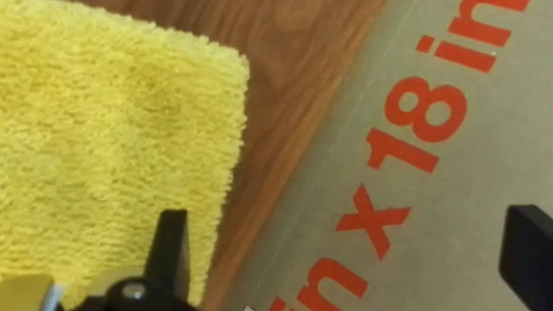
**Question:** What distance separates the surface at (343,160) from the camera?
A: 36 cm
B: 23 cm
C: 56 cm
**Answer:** B

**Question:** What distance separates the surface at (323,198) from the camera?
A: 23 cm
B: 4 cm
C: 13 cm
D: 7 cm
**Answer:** A

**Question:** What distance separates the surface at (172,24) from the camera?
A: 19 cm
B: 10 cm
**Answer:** A

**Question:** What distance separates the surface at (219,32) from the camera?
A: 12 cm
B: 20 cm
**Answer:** B

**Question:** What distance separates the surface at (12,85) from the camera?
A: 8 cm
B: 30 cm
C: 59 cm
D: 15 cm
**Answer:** D

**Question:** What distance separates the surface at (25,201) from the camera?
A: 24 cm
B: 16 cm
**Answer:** B

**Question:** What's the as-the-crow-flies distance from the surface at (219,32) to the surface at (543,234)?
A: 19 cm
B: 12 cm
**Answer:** B

